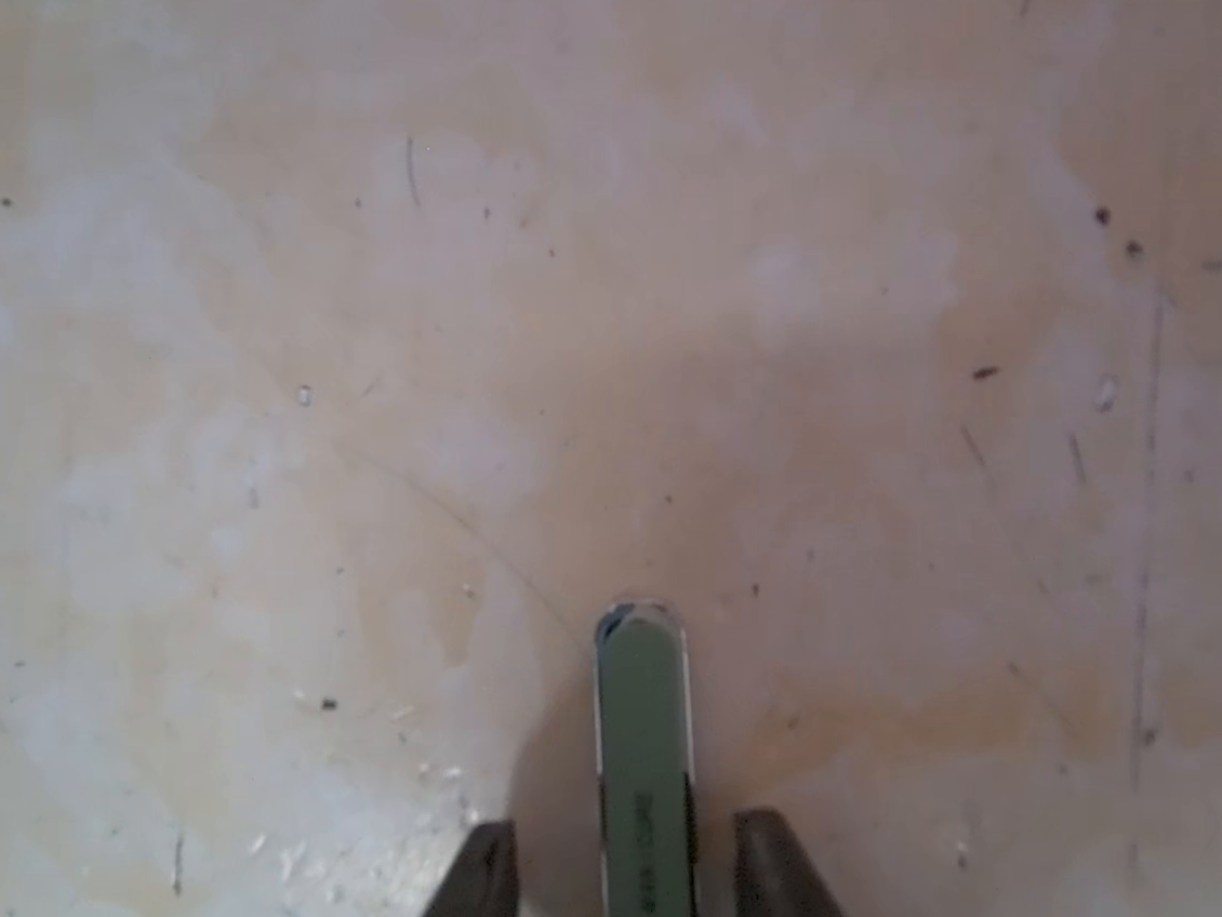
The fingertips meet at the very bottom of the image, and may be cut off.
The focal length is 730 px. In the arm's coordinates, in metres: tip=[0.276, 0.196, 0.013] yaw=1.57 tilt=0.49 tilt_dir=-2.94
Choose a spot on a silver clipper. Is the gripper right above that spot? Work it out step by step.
Silver clipper: pixel (646, 839)
Where the gripper would land: (620, 869)
Offset right in the image ≈ 0.004 m
Offset up in the image ≈ 0.004 m
Image right, in the arm's axes = (cos(yaw), sin(yaw)) = (cos(1.57), sin(1.57)) = (0.001, 1.000)
Image up, in the arm's axes = (-sin(yaw), cos(yaw)) = (-1.000, 0.001)
Move = offset right × image right + offset up × image up = 0.004 × (0.001, 1.000) + 0.004 × (-1.000, 0.001) = (-0.004, 0.004) m
Goal = tip + move = (0.276, 0.196) + (-0.004, 0.004) = (0.272, 0.200) m
Distance to move = √((-0.004)² + 0.004²) = 0.006 m
Lined up (within 0.02 m)? 0.006 < 0.02, so yes
